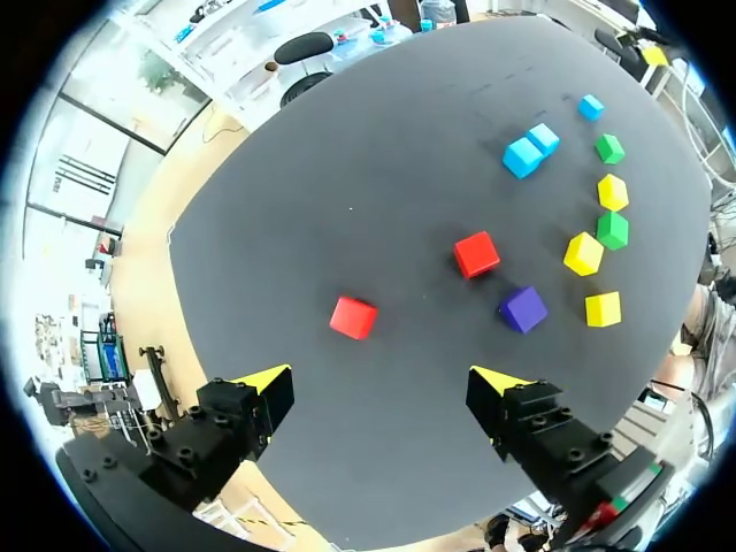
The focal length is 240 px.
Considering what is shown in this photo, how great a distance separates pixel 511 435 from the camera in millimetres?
61

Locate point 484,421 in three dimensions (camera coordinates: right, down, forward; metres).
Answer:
(0.045, 0.060, 0.084)

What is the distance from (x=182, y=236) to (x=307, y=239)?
0.299 m

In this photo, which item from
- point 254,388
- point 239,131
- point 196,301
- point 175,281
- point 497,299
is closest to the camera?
point 254,388

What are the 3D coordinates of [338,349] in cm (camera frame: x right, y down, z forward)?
(-4.2, 7.0, 24.0)

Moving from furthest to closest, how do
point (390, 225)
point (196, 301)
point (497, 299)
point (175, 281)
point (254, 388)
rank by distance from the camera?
point (175, 281), point (196, 301), point (390, 225), point (497, 299), point (254, 388)

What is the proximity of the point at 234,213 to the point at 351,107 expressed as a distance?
0.231 m

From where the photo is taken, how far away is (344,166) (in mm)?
267

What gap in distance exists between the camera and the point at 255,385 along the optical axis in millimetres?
80

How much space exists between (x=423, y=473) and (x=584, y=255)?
27.5 centimetres

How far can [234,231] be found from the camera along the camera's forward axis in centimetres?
29.7

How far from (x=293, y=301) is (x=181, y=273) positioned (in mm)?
267

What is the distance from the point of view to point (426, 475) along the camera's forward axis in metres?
0.199

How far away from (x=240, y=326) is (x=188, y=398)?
184.7 centimetres

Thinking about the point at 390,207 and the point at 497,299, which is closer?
the point at 497,299

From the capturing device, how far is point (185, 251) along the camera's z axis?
327mm

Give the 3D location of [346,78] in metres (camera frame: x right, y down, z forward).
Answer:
(-0.054, -0.337, 0.296)

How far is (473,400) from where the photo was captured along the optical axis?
0.325 ft

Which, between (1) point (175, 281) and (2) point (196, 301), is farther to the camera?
(1) point (175, 281)

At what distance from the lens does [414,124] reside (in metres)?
0.254

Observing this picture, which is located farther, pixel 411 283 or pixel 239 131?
pixel 239 131

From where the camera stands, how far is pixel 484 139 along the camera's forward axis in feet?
0.759

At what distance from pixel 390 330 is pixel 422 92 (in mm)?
317
